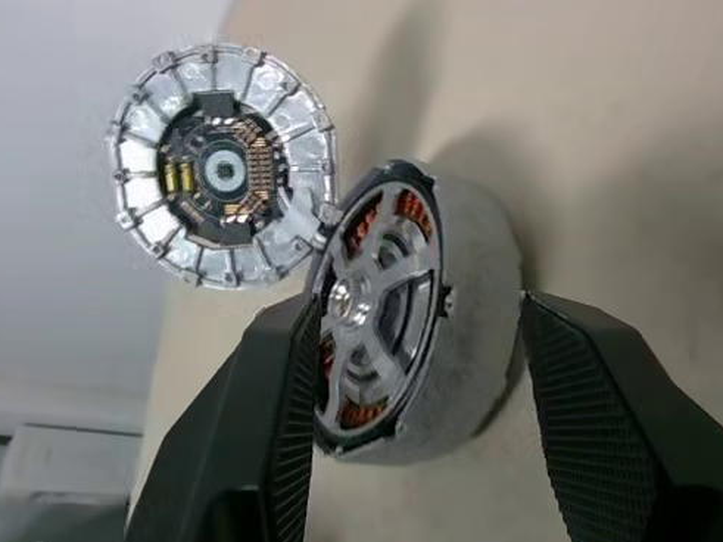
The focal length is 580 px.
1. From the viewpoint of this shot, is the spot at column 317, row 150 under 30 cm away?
yes
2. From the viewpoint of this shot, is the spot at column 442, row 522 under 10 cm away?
no
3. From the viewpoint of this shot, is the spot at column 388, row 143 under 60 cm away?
yes
